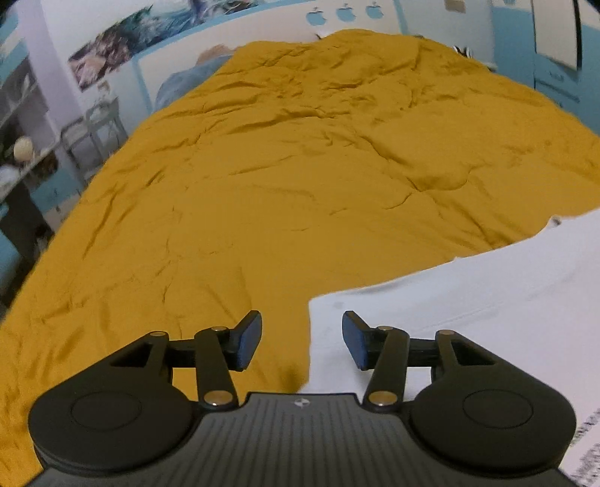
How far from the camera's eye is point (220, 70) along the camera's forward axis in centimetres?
95.1

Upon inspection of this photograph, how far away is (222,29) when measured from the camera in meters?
1.134

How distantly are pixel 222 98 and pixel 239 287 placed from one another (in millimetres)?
853

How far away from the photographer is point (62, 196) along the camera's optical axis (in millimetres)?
1210

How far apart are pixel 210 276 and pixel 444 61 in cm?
118.0

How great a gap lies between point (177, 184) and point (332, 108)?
41.8 centimetres

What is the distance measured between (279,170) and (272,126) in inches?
11.00

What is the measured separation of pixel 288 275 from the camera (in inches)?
10.83

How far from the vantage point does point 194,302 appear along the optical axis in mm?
274

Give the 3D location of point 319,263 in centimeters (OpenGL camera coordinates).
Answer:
(2.0, -1.2, -27.8)

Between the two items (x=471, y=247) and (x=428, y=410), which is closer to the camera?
(x=428, y=410)

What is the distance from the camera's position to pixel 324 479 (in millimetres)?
38

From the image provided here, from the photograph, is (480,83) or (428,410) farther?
(480,83)

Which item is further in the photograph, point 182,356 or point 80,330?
point 80,330

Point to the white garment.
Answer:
[469,300]

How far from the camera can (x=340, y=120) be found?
55.7 cm

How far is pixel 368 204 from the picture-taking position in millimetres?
330

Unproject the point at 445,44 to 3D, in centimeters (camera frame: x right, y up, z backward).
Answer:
(97.9, 139.1, -129.2)

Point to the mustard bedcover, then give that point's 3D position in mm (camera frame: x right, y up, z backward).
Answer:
[300,169], at (1, 130, -431)
